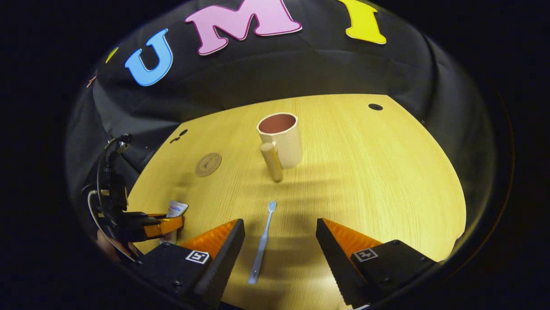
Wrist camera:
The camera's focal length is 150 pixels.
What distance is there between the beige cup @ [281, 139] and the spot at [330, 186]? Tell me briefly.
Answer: Going straight from the beige cup @ [281, 139] to the spot at [330, 186] covers 5.0 inches.
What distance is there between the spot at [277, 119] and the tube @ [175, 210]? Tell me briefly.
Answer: Going straight from the spot at [277, 119] to the tube @ [175, 210] covers 13.3 inches.
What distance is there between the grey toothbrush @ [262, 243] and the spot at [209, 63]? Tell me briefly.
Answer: Going straight from the grey toothbrush @ [262, 243] to the spot at [209, 63] covers 24.3 inches.
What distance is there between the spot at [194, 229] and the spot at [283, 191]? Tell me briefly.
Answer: Going straight from the spot at [194, 229] to the spot at [283, 191] covers 8.3 inches.
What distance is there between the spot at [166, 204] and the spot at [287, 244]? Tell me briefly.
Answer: Going straight from the spot at [166, 204] to the spot at [287, 244] covers 13.2 inches.
